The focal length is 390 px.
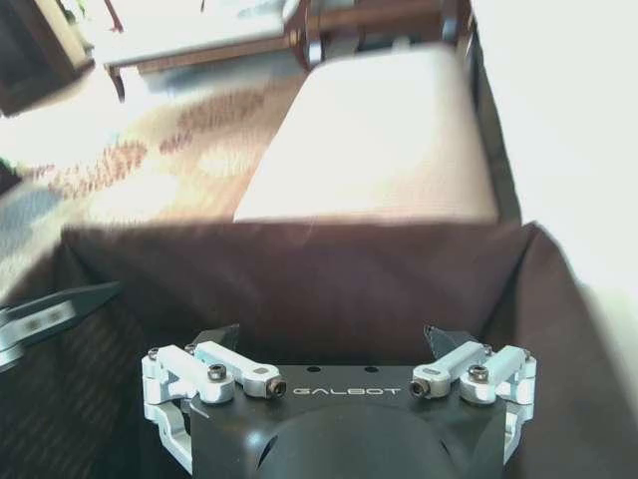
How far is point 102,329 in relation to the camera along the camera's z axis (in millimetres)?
401

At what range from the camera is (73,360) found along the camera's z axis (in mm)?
378

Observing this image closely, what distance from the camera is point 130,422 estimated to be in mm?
423

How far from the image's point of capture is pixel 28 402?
1.120ft

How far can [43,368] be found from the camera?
0.355 m

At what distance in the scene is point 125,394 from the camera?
0.423 meters

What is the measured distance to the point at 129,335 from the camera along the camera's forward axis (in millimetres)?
414

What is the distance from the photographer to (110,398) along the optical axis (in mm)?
409
